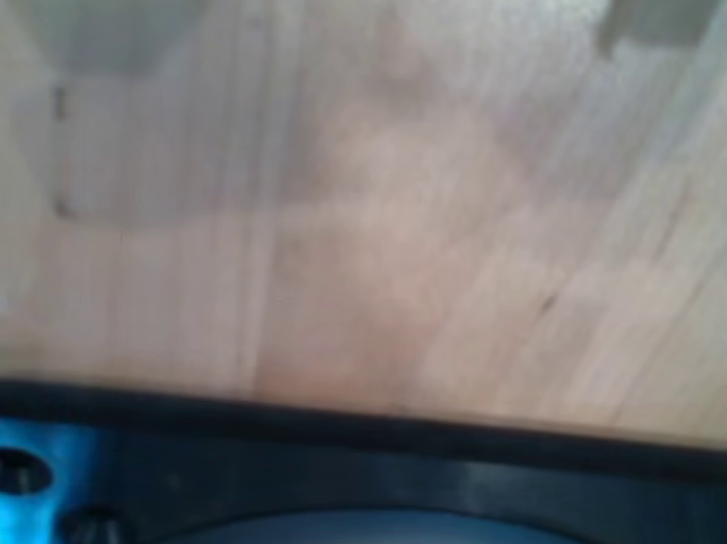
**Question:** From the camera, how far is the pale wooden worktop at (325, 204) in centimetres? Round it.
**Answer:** around 11 cm

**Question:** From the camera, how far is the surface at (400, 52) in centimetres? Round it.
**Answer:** around 10 cm

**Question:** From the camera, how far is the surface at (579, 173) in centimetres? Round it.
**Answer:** around 11 cm

